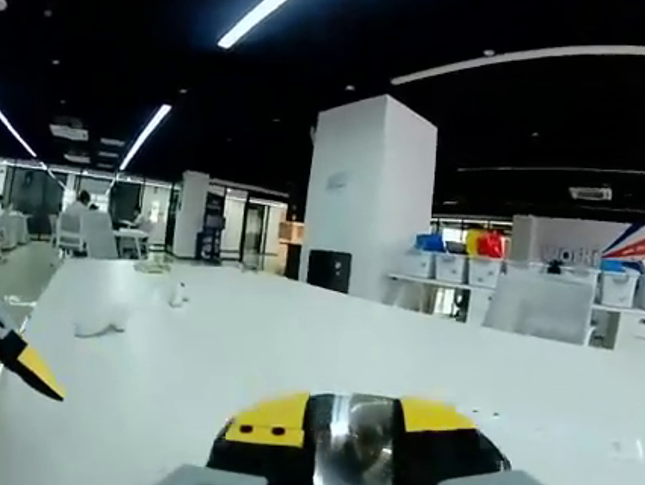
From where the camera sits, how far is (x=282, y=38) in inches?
98.25

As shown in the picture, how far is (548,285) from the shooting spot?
1039 mm

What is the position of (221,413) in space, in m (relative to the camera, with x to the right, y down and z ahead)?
(-0.132, 0.215, 0.351)

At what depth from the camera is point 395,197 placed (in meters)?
3.10

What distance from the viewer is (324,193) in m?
3.47

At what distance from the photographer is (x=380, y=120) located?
3017 millimetres

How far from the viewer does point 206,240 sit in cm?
640.6

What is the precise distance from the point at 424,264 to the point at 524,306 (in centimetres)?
151.8

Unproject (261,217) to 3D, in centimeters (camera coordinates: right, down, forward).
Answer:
(-115.6, -46.9, 592.9)

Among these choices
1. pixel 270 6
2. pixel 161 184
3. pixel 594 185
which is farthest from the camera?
pixel 161 184

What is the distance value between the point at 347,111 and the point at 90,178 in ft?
21.20

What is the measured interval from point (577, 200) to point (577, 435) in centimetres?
653.0

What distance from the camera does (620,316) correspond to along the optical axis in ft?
4.35

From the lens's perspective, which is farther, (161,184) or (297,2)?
(161,184)

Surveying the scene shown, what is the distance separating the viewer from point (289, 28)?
2.34 meters

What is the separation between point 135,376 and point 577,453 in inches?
24.22

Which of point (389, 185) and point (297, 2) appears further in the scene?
point (389, 185)

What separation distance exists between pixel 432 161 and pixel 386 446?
12.228 feet

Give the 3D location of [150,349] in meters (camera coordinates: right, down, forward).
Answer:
(-0.320, 0.193, 0.503)

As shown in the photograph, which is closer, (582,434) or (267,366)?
(582,434)

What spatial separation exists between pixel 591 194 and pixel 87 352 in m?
6.92

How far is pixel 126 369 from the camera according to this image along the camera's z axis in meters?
0.40

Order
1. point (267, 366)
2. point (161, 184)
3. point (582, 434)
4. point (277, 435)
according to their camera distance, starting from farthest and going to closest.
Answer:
1. point (161, 184)
2. point (267, 366)
3. point (582, 434)
4. point (277, 435)
